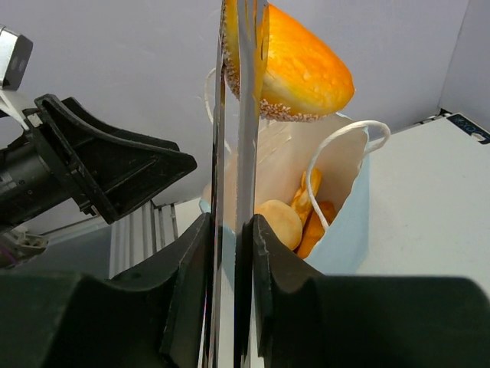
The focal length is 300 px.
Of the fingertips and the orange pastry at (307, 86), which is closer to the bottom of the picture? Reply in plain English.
The fingertips are closer to the bottom edge than the orange pastry at (307, 86).
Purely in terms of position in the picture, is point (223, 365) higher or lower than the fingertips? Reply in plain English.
Point (223, 365) is lower in the picture.
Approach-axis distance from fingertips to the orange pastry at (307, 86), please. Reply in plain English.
Projected onto the approach axis, the distance from the fingertips to the orange pastry at (307, 86) comes to 7.7 cm.
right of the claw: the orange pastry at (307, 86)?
yes
